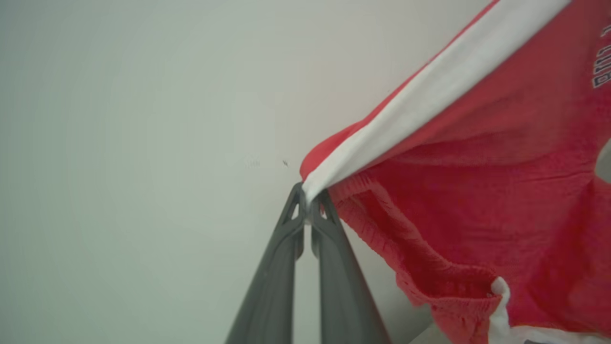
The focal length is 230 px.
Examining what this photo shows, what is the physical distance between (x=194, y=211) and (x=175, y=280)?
0.079 metres

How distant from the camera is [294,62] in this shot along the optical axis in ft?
0.743

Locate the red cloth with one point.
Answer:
[477, 191]

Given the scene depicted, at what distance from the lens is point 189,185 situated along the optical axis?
0.224 metres

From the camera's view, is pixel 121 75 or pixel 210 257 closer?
pixel 121 75

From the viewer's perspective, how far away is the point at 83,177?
0.201 m

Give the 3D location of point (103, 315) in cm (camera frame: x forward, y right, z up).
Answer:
(22.7, -20.6, -15.5)

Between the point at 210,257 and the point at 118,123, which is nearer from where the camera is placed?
the point at 118,123

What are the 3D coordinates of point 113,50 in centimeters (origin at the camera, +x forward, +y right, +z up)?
(19.5, -16.6, 9.9)

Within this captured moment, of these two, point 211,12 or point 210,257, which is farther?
point 210,257

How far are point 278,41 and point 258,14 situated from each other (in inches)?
1.11

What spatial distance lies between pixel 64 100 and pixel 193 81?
11.3 cm

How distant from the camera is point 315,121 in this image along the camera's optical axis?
0.794 ft

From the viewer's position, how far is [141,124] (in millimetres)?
205

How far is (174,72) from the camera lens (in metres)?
0.204

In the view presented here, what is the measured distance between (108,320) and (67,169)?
0.529 ft

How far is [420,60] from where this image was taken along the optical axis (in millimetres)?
259

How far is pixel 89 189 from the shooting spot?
0.204m
